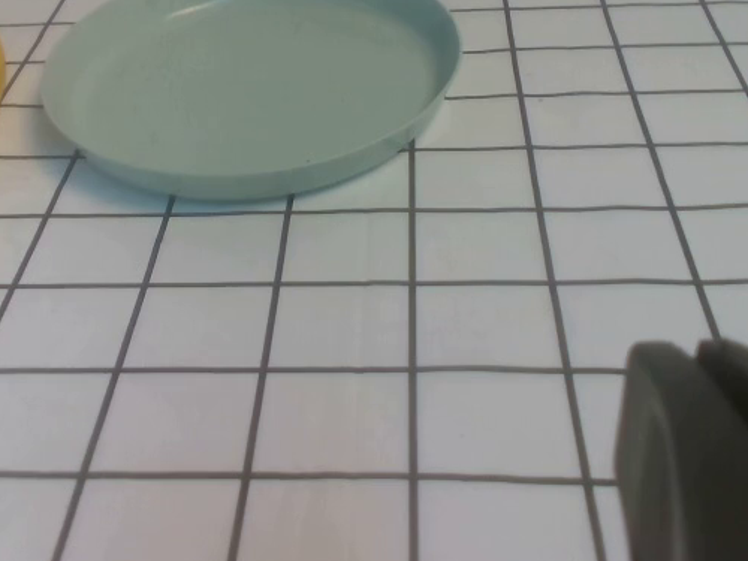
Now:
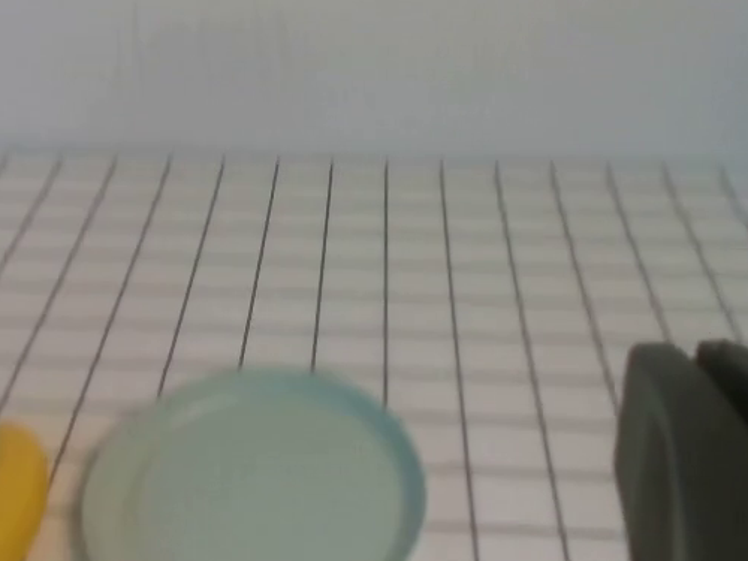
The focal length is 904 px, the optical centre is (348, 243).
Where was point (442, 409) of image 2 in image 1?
[480, 5]
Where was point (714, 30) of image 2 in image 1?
out of view
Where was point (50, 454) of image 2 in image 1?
[15, 55]
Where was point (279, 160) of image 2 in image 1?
out of view
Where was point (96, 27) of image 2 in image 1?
out of view
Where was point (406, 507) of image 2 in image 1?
[436, 73]
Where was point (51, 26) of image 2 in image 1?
out of view
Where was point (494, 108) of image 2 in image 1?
out of view
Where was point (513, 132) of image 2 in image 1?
out of view
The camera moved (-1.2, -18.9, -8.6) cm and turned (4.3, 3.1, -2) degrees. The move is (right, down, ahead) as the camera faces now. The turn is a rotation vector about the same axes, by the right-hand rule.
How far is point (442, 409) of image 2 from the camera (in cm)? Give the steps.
Same point in image 1: (480, 5)
Lens distortion: small
Corrected for the turn = (480, 5) rotated by (-4.3, -3.1, 2) degrees = (435, 81)
Disparity in y = 81 - 409 = -328 px
Pixels from centre = 81 - 243 = -162 px
Depth = (focal length * move down - pixels from centre * move ahead) / disparity = (904 * (-18.9) - (-162) * (-8.6)) / (-328) = (-17085.6 - 1393.2) / (-328) = -18478.8 / (-328) = 56.3 cm
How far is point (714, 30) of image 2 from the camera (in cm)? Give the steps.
Same point in image 1: out of view, so can't triangulate
Estimated depth: about 70.7 cm
